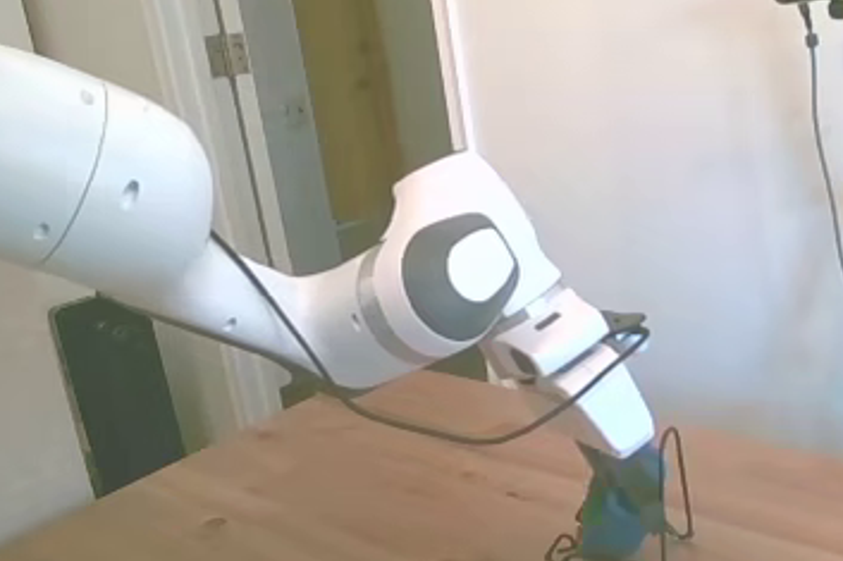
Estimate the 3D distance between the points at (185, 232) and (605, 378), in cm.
31.0
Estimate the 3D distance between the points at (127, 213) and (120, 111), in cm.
5.5
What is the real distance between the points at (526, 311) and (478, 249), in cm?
7.9
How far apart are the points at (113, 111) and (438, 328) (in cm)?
24.6
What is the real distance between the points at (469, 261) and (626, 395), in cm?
15.1
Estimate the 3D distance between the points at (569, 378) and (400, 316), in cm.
13.3
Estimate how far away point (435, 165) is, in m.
0.705
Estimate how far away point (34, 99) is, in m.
0.455
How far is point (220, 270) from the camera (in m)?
0.638
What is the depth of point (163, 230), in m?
0.500
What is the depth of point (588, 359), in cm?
68.3
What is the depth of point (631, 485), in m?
0.748
